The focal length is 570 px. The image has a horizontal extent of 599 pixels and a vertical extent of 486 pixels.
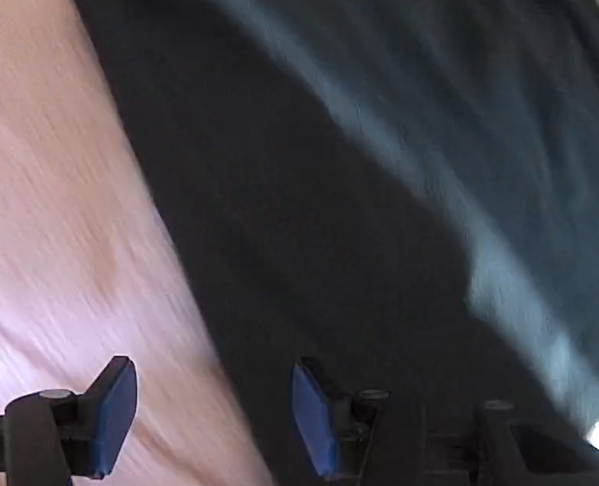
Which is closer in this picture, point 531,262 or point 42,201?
point 42,201

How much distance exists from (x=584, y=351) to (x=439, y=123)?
14.3cm

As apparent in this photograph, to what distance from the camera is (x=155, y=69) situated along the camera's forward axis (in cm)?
23.6

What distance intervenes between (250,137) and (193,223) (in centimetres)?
4.9

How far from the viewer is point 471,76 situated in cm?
31.2

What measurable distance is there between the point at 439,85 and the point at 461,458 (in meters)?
0.25

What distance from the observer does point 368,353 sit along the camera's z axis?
22.6cm

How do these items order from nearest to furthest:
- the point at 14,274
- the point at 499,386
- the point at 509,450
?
1. the point at 509,450
2. the point at 14,274
3. the point at 499,386

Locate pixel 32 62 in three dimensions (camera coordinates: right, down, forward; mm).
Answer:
(-111, -78, 214)

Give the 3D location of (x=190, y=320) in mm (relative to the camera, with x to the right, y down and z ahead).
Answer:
(-39, 28, 205)

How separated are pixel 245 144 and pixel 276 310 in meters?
0.07

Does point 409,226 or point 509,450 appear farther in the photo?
point 409,226

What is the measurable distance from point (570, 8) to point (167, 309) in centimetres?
40.1

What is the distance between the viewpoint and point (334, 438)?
0.10 m

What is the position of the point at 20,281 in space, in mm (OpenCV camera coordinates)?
(-97, 14, 182)

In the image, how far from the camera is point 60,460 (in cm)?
7.4

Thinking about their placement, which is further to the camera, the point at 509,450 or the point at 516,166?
the point at 516,166

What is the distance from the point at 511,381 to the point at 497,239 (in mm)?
70

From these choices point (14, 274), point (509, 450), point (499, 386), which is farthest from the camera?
point (499, 386)

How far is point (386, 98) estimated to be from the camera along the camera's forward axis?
27.8 cm

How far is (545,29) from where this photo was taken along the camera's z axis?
1.216ft

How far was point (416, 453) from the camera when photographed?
0.272 ft

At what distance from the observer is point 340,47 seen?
0.28m
